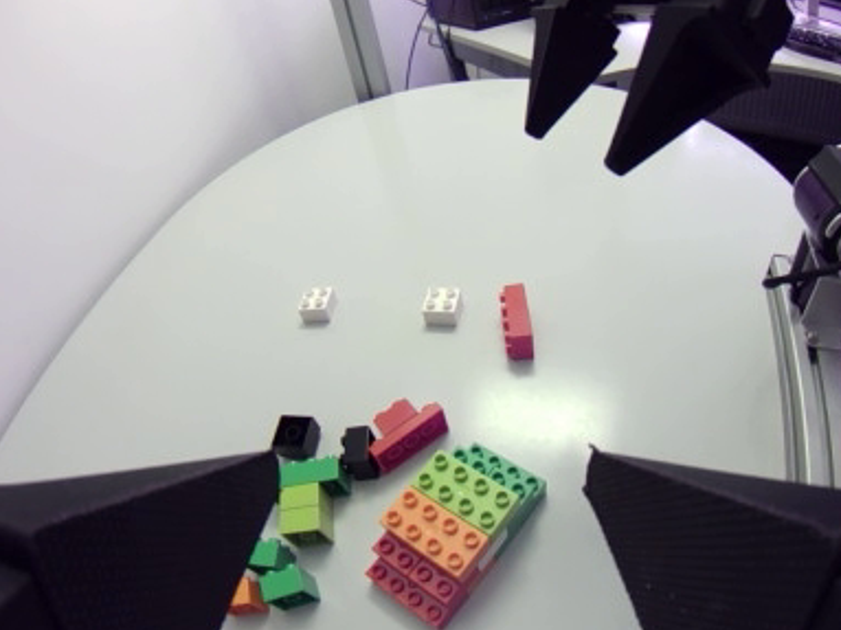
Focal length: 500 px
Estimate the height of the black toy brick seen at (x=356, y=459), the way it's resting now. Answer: about 1.3 inches
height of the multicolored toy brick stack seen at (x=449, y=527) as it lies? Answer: about 2.4 inches
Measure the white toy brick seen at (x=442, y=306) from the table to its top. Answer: about 0.8 inches
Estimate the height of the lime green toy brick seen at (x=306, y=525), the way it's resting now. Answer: about 1.2 inches
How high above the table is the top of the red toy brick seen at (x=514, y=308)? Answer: about 1.2 inches
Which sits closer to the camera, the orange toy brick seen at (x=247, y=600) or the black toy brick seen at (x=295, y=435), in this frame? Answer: the orange toy brick
